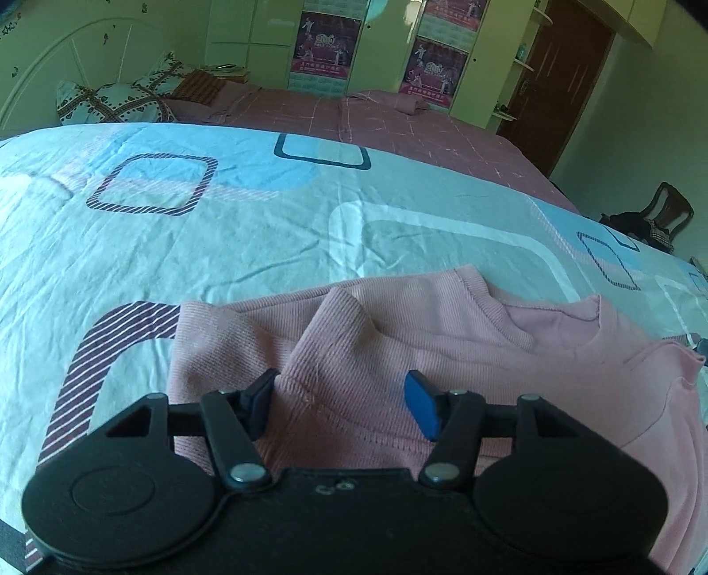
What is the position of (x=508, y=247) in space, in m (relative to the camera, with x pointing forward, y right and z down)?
(0.293, 0.160, -0.052)

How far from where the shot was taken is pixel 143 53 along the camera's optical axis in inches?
34.30

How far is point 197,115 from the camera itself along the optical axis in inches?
39.05

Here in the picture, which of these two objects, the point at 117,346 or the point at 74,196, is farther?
the point at 74,196

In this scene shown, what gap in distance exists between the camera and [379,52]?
1674mm

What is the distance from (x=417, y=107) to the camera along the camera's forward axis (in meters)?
1.430

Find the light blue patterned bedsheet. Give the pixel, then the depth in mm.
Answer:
(221,230), 218 mm

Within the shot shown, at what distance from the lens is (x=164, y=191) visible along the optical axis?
0.234 m

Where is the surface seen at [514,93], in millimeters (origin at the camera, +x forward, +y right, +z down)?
(2207, 1493, -1828)

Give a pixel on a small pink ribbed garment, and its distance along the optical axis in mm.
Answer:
[398, 354], 162 mm

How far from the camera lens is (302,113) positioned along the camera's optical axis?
1219 mm

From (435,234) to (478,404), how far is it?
0.207 meters

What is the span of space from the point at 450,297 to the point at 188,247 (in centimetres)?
17.7

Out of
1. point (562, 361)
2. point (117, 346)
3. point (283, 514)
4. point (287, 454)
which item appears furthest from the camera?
point (562, 361)

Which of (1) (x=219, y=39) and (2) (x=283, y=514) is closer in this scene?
(2) (x=283, y=514)

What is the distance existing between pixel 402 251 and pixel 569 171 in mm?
3526

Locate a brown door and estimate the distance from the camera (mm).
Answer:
(562, 75), 2002 mm

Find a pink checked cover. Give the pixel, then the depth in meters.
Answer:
[376, 120], 1.178 meters

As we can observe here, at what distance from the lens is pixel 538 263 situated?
0.951 feet

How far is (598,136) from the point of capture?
7.110ft

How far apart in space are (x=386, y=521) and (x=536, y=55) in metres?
3.286
